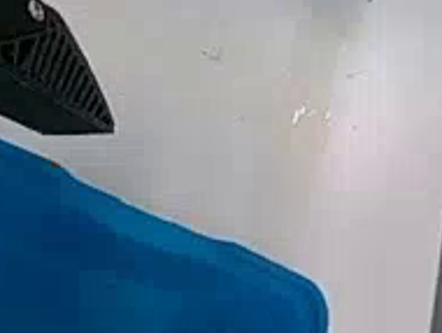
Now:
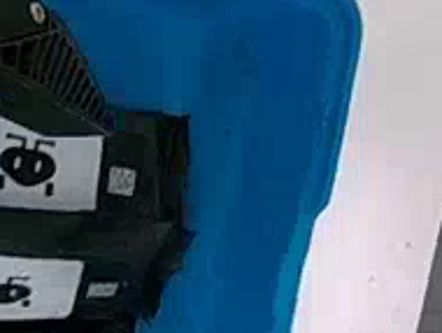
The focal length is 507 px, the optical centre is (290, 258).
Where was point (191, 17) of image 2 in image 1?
[166, 297]
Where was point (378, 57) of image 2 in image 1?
[340, 325]
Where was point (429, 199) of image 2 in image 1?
out of view
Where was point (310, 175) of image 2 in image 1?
out of view
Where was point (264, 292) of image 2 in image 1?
out of view
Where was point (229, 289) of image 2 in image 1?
out of view
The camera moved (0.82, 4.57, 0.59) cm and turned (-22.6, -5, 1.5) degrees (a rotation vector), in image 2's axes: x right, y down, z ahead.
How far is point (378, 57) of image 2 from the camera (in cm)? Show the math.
In image 1: (340, 325)
Lens distortion: small
Corrected for the turn = (340, 325) rotated by (22.6, 5, -1.5) degrees = (387, 119)
Parallax in y = 119 - 57 = 62 px
Pixels from centre = 119 - 258 = -139 px
Depth = (focal length * move down - pixels from centre * move ahead) / parallax = (507 * 4.57 - (-139) * 0.59) / 62 = (2316.99 - (-82.01)) / 62 = 2399 / 62 = 38.7 cm
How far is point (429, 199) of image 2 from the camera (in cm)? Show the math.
In image 1: out of view, so can't triangulate
Depth by eye: about 43.4 cm
